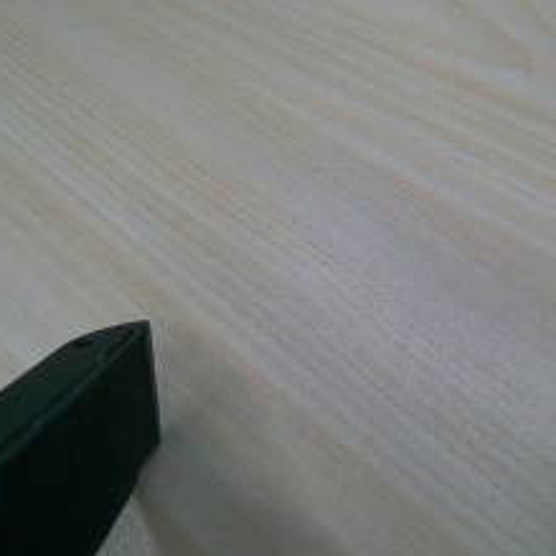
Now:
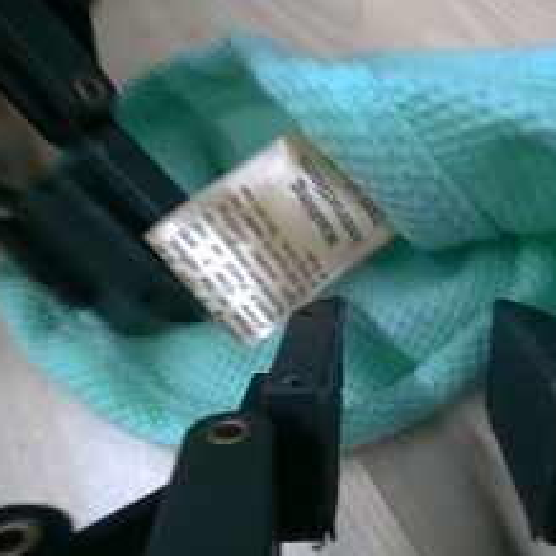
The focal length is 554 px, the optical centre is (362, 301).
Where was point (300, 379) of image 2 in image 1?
on the gripper
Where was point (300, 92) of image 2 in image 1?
out of view
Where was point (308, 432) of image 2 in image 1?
on the gripper
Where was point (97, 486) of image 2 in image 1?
out of view
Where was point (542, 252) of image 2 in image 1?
out of view
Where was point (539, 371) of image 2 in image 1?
on the gripper
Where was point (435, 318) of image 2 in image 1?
out of view
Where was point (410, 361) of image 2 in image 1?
out of view
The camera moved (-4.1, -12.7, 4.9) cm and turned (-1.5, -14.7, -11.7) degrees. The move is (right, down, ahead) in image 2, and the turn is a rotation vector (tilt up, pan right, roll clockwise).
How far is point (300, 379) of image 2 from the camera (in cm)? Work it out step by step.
Same point in image 1: it moves with the camera, so can't triangulate
Depth ≈ 7.1 cm
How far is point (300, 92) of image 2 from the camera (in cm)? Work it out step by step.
Same point in image 1: out of view, so can't triangulate
Depth ≈ 8.5 cm
